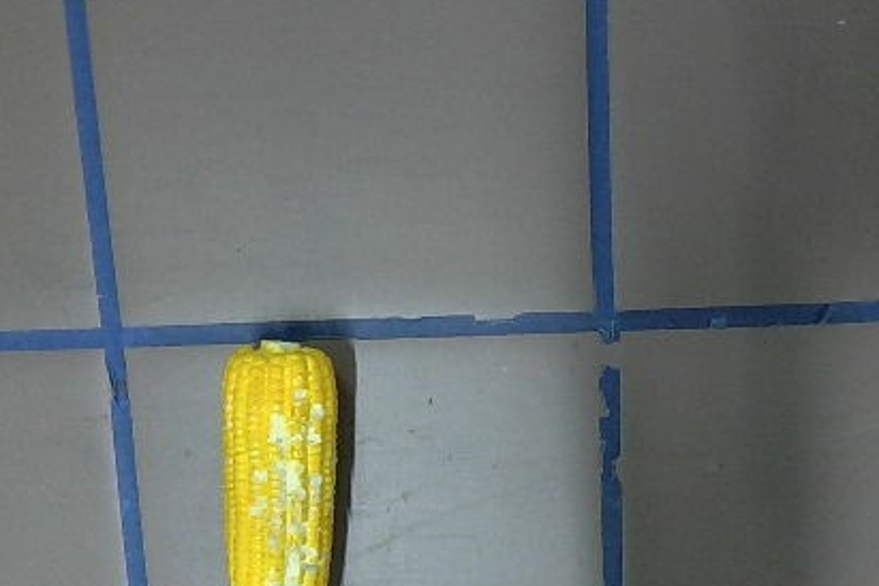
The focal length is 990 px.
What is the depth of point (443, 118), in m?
0.459
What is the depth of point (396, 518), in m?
0.495
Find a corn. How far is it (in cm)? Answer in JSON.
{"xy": [281, 383], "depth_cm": 44.5}
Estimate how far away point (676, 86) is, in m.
0.453
